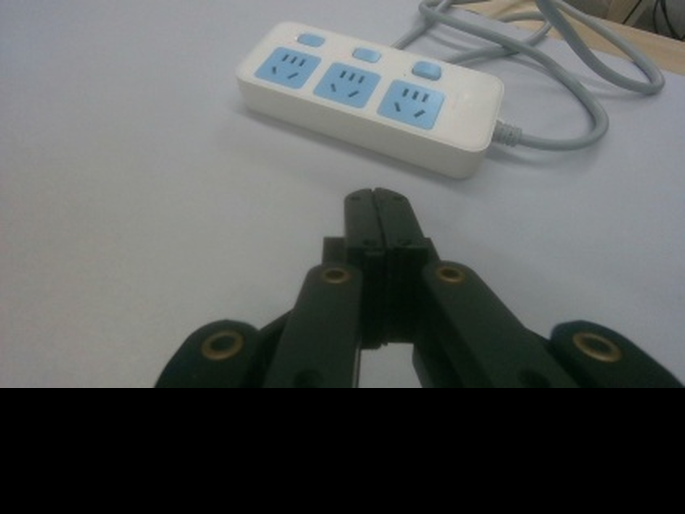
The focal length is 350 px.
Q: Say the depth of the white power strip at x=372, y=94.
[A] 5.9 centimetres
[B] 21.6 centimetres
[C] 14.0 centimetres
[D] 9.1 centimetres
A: B
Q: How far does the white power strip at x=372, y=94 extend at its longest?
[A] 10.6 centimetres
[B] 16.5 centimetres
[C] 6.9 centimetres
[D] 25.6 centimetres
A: B
